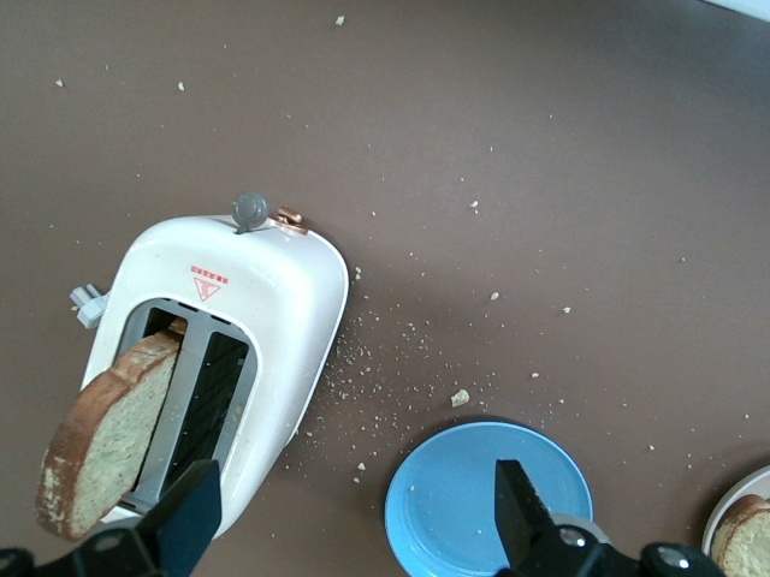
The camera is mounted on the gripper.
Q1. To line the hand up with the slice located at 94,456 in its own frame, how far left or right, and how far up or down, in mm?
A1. 144 mm left, 29 mm down.

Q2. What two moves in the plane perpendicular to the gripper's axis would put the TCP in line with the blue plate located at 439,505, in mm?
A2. 61 mm right, 177 mm down.

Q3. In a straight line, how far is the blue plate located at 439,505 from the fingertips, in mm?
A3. About 344 mm.

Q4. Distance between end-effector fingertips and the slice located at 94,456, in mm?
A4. About 165 mm.

